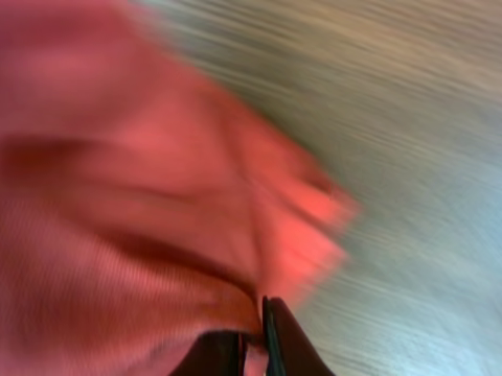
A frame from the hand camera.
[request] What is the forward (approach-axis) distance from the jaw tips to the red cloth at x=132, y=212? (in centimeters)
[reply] About 5.8 cm
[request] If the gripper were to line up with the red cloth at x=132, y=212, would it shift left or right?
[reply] Left
